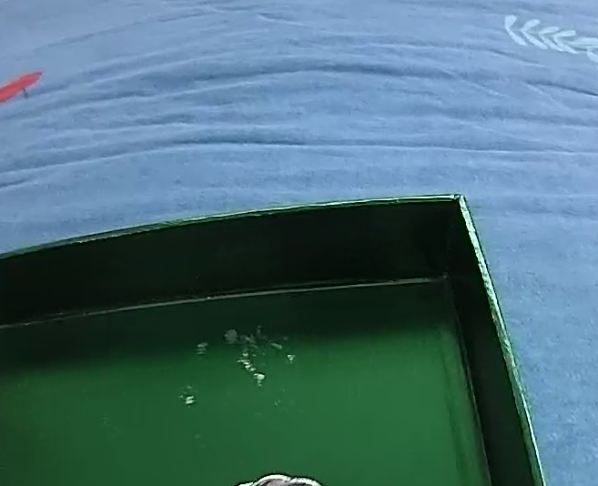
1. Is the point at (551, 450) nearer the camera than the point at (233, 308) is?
Yes
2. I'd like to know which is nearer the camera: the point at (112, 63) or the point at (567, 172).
The point at (567, 172)
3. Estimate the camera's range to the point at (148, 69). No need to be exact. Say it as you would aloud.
Three hundred forty-three millimetres
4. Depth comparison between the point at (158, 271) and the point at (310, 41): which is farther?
The point at (310, 41)
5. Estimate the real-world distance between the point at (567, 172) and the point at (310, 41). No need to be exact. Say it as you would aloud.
One hundred eighty-nine millimetres
